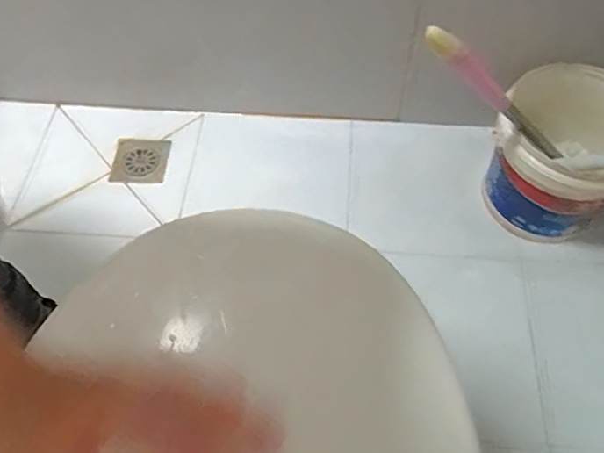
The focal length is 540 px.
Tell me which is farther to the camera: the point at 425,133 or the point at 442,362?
the point at 425,133

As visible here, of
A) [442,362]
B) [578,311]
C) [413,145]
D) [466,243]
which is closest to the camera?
[442,362]

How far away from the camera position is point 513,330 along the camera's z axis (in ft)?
2.804

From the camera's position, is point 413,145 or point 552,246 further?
point 413,145

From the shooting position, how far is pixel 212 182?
3.477ft

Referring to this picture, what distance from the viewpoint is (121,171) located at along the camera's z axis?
3.524 feet

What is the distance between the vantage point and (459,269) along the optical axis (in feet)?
2.989

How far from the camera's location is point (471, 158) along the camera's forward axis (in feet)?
3.372

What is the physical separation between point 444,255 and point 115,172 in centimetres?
64.9

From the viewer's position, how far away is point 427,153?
1045mm

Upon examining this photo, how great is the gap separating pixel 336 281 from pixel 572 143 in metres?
0.751

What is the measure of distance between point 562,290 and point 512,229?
0.136 metres

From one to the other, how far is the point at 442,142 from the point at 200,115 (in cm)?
49.7

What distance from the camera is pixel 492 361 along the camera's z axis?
84.1 centimetres

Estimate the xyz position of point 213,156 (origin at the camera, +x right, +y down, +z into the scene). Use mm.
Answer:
(-176, -140, 1089)

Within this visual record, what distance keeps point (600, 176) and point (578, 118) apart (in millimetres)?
231

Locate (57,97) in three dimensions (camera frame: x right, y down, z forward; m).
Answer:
(-0.513, -0.270, 1.158)

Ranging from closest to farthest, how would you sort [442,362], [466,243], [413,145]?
[442,362], [466,243], [413,145]

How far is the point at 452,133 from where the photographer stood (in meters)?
1.074

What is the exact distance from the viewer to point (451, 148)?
1.045 meters

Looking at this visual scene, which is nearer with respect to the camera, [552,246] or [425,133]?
[552,246]

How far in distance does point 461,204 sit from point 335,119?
317mm

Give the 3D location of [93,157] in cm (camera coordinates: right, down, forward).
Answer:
(-42.2, -14.0, 111.3)
